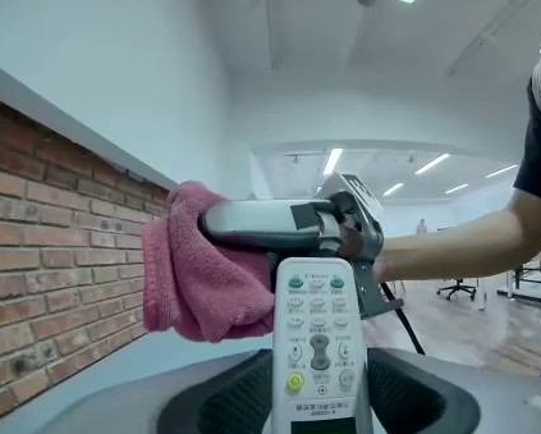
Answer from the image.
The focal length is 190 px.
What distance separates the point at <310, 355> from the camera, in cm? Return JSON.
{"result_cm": 8.5}

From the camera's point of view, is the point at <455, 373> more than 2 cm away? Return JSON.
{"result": true}

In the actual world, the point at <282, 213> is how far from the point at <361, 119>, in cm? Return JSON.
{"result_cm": 227.3}

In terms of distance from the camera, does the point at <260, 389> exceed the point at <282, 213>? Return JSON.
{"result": false}

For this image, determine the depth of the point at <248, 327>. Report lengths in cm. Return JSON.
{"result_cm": 9.5}

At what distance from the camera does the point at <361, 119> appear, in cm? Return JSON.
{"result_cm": 189.7}

